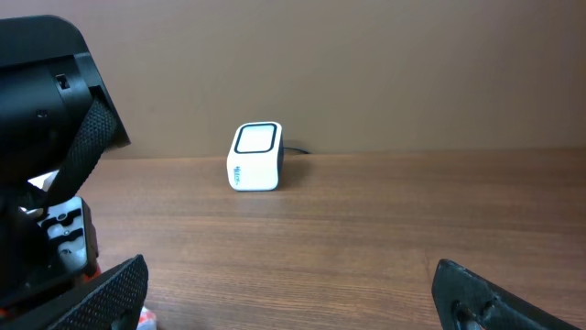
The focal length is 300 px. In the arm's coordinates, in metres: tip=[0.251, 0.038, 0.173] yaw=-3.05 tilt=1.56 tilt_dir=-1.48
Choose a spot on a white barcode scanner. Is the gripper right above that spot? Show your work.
White barcode scanner: at (255, 156)
Going straight down, the gripper lands: below the picture
Error right in the picture ≈ -0.076 m
Error up in the picture ≈ 0.396 m
Picture right, in the arm's axes = (cos(yaw), sin(yaw)) = (cos(-3.05), sin(-3.05)) = (-0.996, -0.091)
Picture up, in the arm's axes = (-sin(yaw), cos(yaw)) = (0.091, -0.996)
Move = error right × picture right + error up × picture up = -0.076 × (-0.996, -0.091) + 0.396 × (0.091, -0.996) = (0.112, -0.388) m
New position = tip + move = (0.251, 0.038) + (0.112, -0.388) = (0.363, -0.350) m
Distance to move = √(0.112² + (-0.388)²) = 0.404 m
Lined up (within 0.02 m)? 0.404 ≥ 0.02, so no
